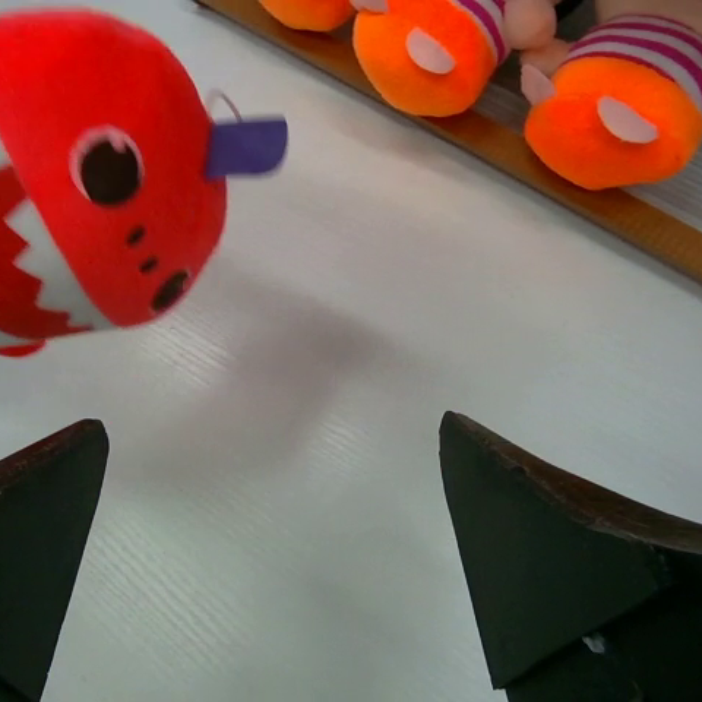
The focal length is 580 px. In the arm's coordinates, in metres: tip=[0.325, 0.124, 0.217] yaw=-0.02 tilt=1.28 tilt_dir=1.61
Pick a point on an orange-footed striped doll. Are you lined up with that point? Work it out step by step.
Orange-footed striped doll: at (628, 98)
Going straight down, the gripper lands at: (352, 520)
Error right in the picture ~ 0.148 m
Error up in the picture ~ 0.171 m
Picture right, in the arm's axes = (cos(yaw), sin(yaw)) = (cos(-0.02), sin(-0.02)) = (1.000, -0.020)
Picture up, in the arm's axes = (-sin(yaw), cos(yaw)) = (0.020, 1.000)
Move = error right * picture right + error up * picture up = 0.148 * (1.000, -0.020) + 0.171 * (0.020, 1.000) = (0.151, 0.168) m
Target = tip + move = (0.325, 0.124) + (0.151, 0.168) = (0.476, 0.292) m
Distance to move = sqrt(0.151**2 + 0.168**2) = 0.226 m
Lined up (within 0.02 m)? 0.226 >= 0.02, so no
